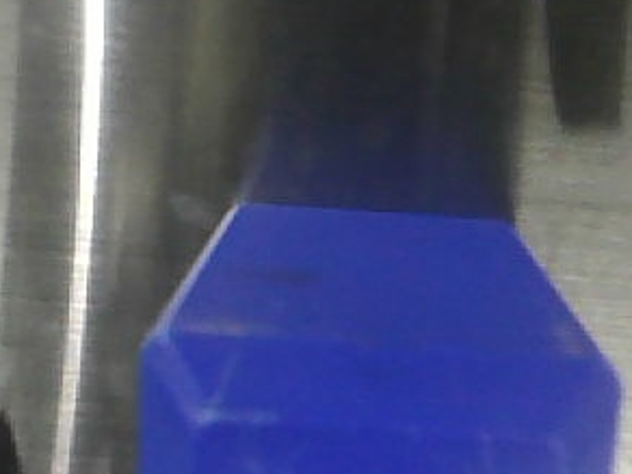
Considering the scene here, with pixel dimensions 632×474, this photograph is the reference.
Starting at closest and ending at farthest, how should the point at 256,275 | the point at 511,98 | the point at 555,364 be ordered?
the point at 555,364, the point at 256,275, the point at 511,98

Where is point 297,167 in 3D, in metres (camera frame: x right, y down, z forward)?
(-0.002, -0.010, 0.147)

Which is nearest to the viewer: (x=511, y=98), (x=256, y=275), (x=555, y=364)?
(x=555, y=364)

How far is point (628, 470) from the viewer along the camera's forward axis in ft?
0.506

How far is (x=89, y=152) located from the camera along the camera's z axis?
148 millimetres

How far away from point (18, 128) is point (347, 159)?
0.148ft

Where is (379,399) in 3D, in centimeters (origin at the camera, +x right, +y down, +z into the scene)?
(0.5, 1.3, 8.7)

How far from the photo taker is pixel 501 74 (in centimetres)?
14.4

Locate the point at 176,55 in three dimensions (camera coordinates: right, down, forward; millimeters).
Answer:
(-19, -24, 145)

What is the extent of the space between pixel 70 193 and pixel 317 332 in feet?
0.217

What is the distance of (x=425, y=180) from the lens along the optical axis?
147 millimetres

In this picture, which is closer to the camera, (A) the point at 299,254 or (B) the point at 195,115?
(A) the point at 299,254

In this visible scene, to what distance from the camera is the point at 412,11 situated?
143 mm

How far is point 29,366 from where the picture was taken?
153 millimetres

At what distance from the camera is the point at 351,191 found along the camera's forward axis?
0.147 metres

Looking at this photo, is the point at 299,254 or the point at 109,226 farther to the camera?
the point at 109,226

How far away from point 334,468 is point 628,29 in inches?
3.32

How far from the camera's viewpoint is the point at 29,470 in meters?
0.157

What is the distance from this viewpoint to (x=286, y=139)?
0.480 feet

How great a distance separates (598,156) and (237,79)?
0.166ft

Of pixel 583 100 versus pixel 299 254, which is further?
pixel 583 100

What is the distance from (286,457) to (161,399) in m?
0.012
